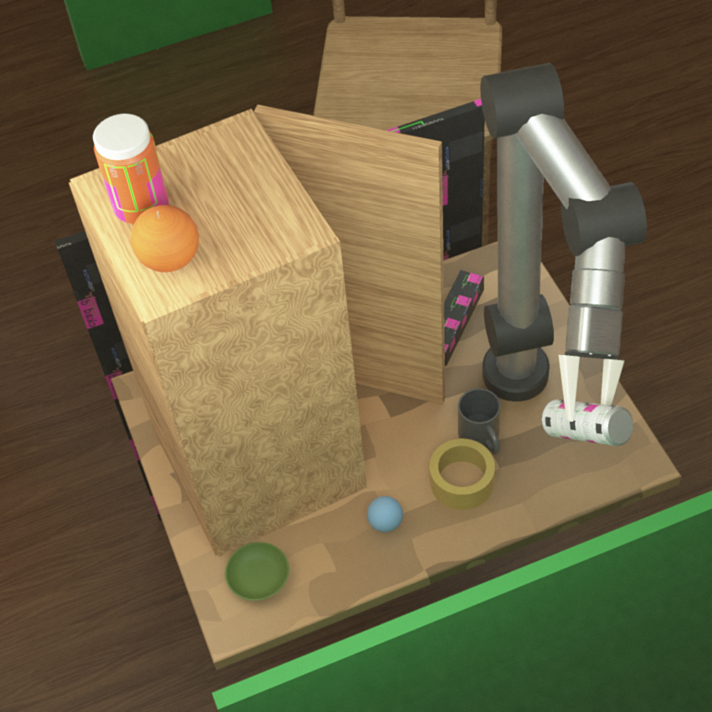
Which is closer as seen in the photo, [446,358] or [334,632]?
[446,358]

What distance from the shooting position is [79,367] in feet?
10.878

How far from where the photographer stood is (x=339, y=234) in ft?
6.341

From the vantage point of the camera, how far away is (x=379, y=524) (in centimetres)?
203.5

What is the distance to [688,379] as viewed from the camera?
10.430 feet

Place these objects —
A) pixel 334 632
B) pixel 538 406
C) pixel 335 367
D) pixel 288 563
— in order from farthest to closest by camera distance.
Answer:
pixel 334 632 > pixel 538 406 > pixel 288 563 > pixel 335 367

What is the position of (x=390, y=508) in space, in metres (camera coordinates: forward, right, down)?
(2.034, 0.053, 0.236)

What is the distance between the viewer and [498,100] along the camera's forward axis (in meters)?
1.740

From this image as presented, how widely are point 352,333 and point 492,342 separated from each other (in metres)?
0.226

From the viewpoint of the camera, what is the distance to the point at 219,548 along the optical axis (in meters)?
2.047

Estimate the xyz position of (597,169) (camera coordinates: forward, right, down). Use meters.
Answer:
(1.777, 0.326, -0.252)

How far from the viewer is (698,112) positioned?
12.170 ft

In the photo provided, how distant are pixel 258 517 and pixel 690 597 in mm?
676

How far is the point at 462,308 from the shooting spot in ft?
7.467

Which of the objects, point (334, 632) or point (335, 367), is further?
point (334, 632)

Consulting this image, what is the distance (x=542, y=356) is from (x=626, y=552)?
2.447 ft

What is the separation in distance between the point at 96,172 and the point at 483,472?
797 millimetres
